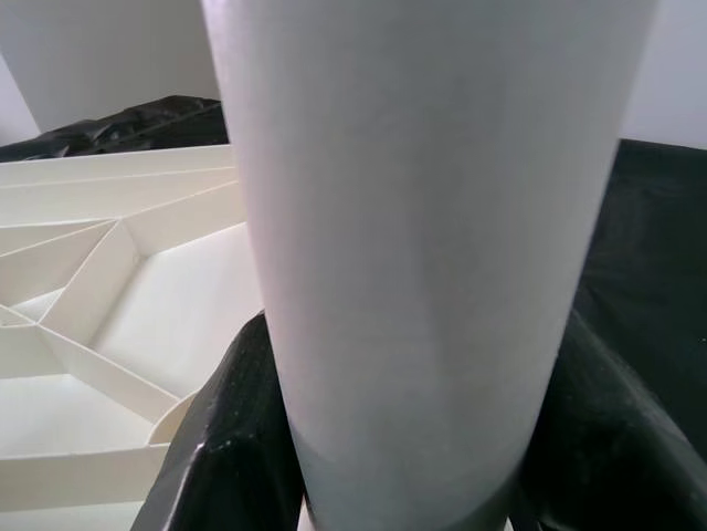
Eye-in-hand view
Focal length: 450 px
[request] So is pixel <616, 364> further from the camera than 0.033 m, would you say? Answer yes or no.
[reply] Yes.
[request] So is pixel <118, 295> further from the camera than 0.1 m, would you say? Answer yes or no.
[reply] Yes.
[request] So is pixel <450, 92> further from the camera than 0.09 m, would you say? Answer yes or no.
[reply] No.
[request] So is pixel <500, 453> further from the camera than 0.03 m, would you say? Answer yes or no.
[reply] Yes.
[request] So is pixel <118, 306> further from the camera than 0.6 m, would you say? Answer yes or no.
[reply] No.
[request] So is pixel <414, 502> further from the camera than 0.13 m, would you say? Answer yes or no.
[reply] No.
